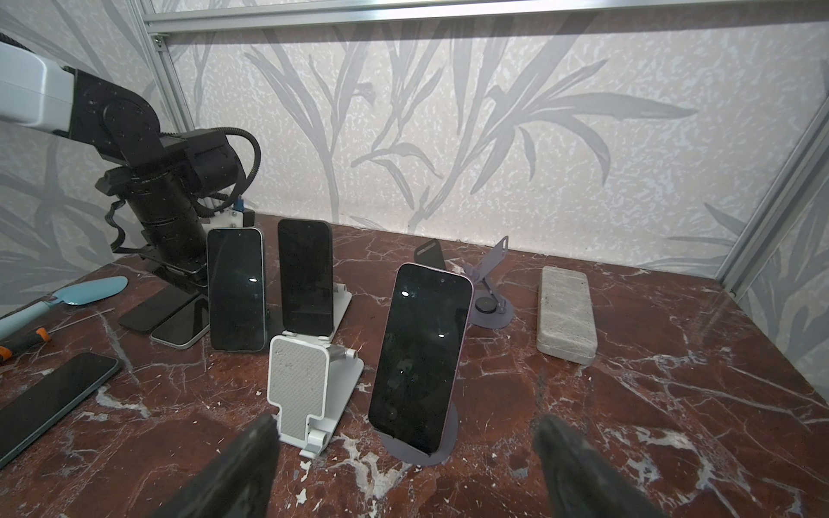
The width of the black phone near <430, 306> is 2.7 inches.
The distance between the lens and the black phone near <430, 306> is 10.0 inches.
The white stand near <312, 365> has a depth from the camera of 10.8 inches.
